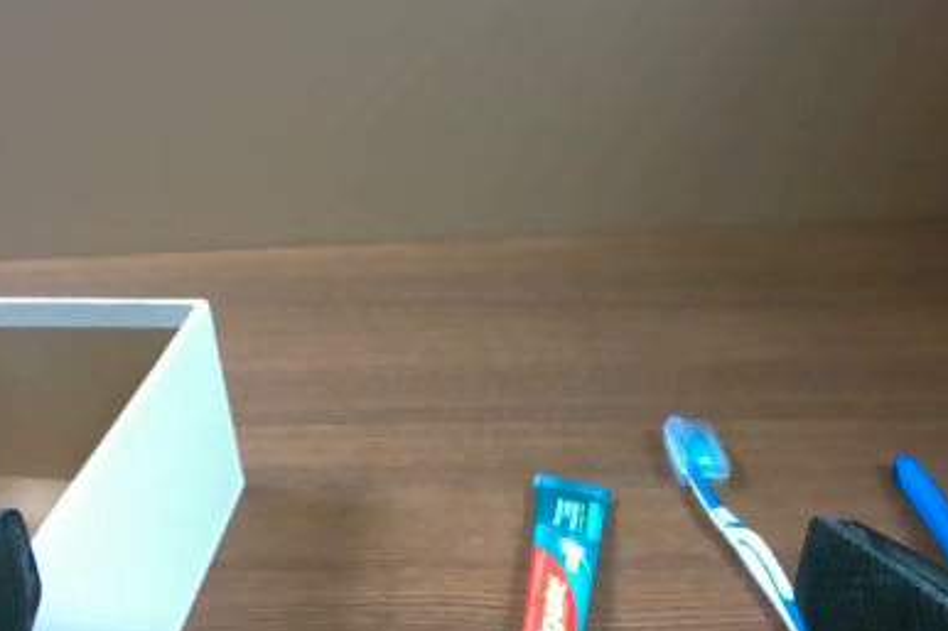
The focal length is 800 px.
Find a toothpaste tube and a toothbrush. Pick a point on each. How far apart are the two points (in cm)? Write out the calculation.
Toothpaste tube: at (573, 504), depth ≈ 34.8 cm
Toothbrush: at (698, 457), depth ≈ 37.3 cm
Gap in the image plane ≈ 6.5 cm
Depth gap = 37.3 - 34.8 = 2.5 cm
Distance = √(gap in the image plane² + depth gap²) = √(6.5² + 2.5²) = 7.0 cm
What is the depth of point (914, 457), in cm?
37.9
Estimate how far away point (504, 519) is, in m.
0.35
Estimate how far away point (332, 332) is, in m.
0.51
